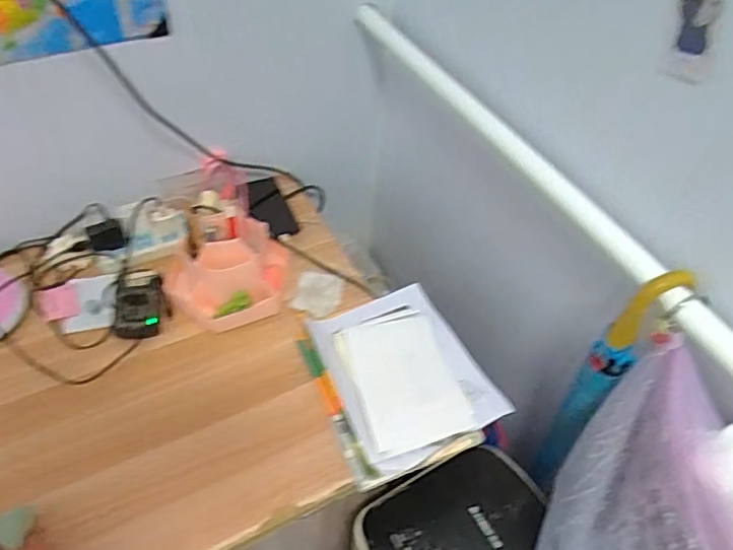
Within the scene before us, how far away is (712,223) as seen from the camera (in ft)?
2.187

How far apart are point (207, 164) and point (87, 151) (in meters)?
0.186

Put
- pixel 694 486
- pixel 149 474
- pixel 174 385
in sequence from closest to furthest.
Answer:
pixel 694 486 → pixel 149 474 → pixel 174 385

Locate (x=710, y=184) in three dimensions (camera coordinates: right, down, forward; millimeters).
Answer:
(378, -100, 640)

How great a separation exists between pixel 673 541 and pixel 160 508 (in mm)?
594

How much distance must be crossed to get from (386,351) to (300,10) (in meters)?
0.518

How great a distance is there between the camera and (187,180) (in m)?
1.009

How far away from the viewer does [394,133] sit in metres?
1.151

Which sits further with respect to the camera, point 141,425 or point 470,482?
point 470,482

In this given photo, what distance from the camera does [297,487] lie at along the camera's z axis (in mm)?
745

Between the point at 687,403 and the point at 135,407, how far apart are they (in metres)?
0.689

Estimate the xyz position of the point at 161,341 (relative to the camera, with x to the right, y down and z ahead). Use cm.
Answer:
(-30.8, 10.0, 87.6)

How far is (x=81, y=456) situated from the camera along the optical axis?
760 mm

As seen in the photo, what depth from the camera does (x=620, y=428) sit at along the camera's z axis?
2.261ft

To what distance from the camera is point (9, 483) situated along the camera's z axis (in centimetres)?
72.8

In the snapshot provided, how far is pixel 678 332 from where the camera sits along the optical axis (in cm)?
61.1

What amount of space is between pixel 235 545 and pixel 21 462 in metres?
0.298

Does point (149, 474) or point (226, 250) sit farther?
point (226, 250)

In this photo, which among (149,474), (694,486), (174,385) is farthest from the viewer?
(174,385)

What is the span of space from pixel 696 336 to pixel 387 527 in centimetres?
50.9

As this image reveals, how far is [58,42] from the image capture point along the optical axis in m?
0.762

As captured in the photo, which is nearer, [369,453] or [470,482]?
[369,453]

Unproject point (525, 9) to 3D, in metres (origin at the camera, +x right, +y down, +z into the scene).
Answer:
(0.237, -0.397, 0.870)
